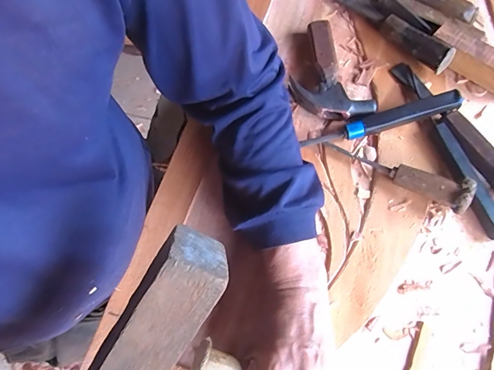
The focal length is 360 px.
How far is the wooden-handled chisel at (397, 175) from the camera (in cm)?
42.8
